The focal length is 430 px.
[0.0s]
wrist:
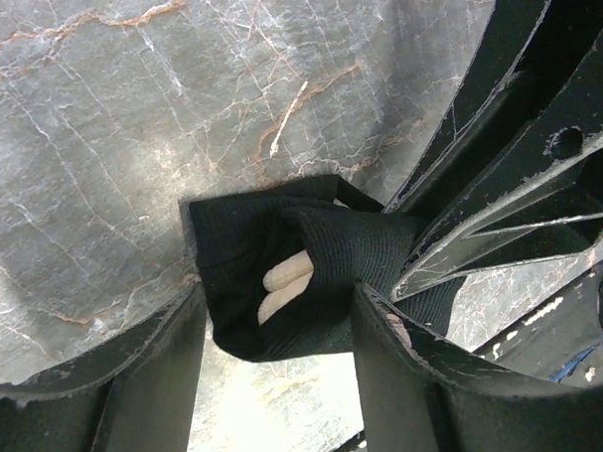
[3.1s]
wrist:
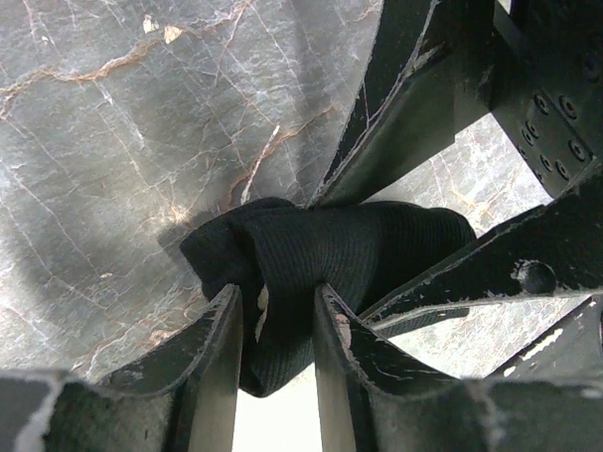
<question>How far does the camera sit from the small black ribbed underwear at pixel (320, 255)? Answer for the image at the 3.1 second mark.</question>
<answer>14 cm</answer>
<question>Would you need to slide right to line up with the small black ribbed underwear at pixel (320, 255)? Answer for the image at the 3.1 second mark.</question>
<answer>yes</answer>
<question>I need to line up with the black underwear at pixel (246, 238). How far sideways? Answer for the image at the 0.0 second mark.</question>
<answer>1 cm to the left</answer>
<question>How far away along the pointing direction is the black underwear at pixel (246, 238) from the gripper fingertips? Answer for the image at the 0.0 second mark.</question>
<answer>2 cm</answer>
